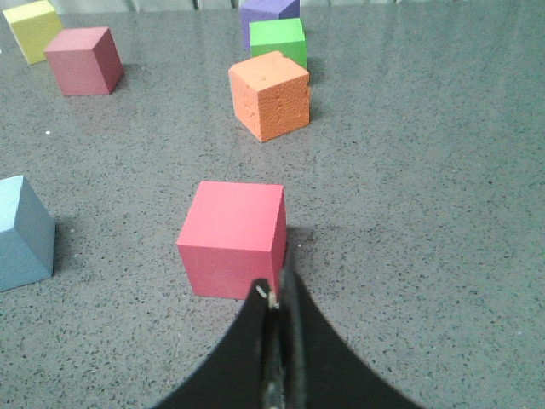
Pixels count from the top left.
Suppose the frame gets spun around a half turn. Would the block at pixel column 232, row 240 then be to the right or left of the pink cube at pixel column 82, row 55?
left
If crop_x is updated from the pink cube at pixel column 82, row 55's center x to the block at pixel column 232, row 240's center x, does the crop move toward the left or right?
right
